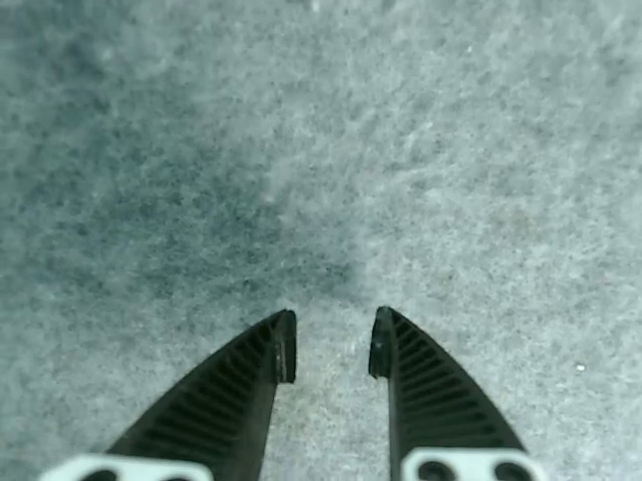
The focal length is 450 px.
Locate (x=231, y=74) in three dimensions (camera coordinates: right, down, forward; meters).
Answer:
(-0.028, -0.046, 0.124)

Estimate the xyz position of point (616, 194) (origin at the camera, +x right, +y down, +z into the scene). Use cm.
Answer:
(8.1, -1.3, 13.0)

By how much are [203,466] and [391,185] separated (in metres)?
0.085

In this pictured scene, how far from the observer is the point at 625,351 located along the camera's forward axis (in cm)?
13.8

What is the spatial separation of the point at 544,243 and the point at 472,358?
0.040 metres

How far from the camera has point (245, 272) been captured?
13.4 centimetres

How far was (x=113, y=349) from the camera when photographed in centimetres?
13.8

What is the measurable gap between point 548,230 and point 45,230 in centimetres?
14.6

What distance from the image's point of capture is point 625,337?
13.7 centimetres

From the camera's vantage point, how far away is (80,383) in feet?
0.458

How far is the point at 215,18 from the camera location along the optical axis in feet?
0.401

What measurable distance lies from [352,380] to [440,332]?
3.1 cm

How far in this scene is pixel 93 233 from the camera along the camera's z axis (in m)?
0.132

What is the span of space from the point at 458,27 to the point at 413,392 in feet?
0.313

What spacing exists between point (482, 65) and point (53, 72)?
0.118 metres

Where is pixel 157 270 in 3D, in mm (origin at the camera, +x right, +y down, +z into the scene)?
(-52, 9, 134)

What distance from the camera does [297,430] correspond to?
14.2 centimetres

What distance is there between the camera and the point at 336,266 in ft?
0.438
